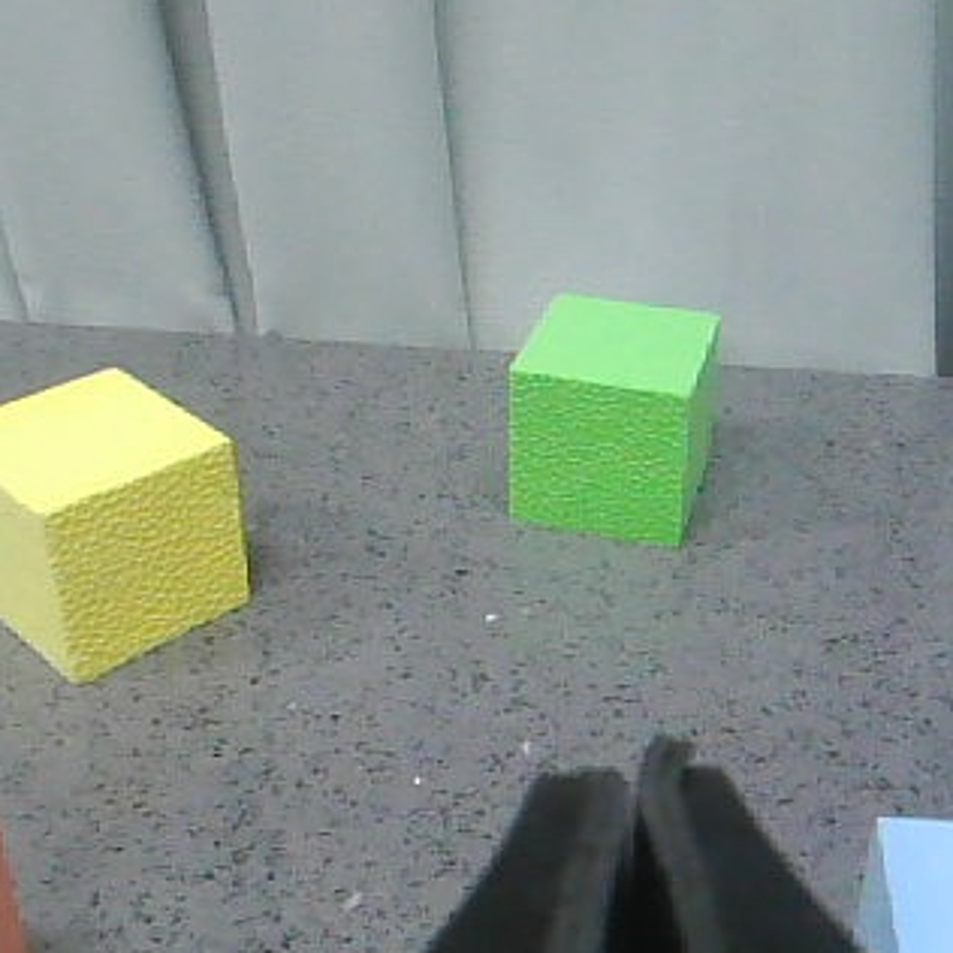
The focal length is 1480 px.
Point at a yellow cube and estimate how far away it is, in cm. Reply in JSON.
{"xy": [91, 493], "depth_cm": 41.0}
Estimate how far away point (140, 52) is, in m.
0.555
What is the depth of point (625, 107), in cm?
56.9
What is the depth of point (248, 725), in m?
0.423
